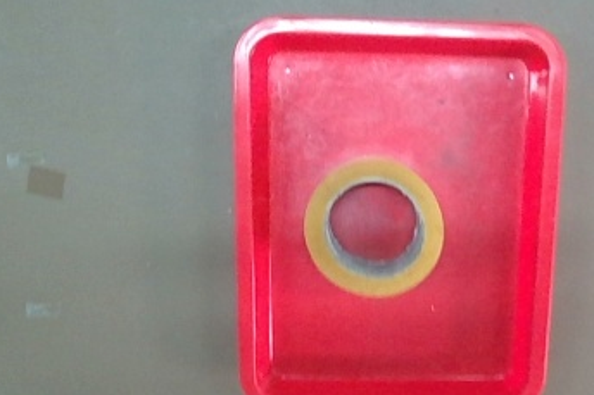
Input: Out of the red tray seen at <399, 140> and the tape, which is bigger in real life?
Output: The red tray.
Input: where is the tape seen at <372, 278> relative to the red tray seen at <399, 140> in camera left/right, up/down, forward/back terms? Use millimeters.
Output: Left 22 millimetres, then down 115 millimetres, then back 24 millimetres.
